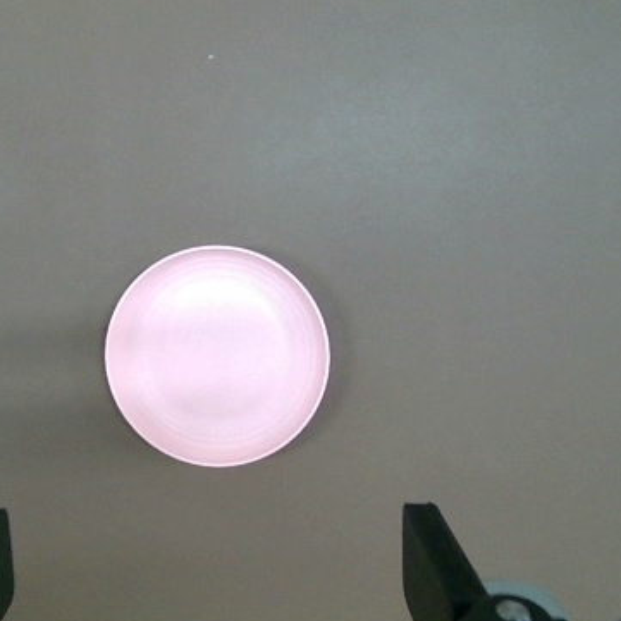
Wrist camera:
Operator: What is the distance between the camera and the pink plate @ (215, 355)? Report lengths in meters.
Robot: About 0.598 meters
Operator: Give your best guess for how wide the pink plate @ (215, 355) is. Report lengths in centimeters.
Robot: About 19.7 centimeters
